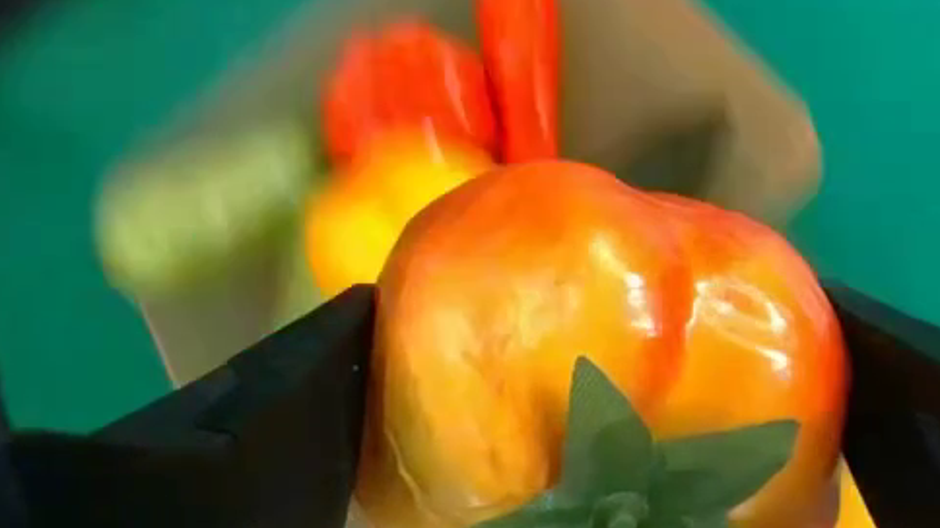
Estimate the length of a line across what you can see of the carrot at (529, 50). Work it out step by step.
Actual span: about 3.5 cm
Edge pixels: (482, 55), (559, 47)
Span in pixels = sqrt((559 - 482)^2 + (55 - 47)^2) = 77 px
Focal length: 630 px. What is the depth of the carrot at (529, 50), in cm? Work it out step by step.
Distance = focal length * actual span / span in pixels = 630 * 3.5 / 77 = 28.6 cm
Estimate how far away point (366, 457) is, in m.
0.089
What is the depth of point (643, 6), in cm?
30.3
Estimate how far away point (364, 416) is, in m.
0.091
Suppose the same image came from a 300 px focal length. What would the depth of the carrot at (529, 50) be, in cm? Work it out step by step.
Distance = focal length * actual span / span in pixels = 300 * 3.5 / 77 = 13.6 cm
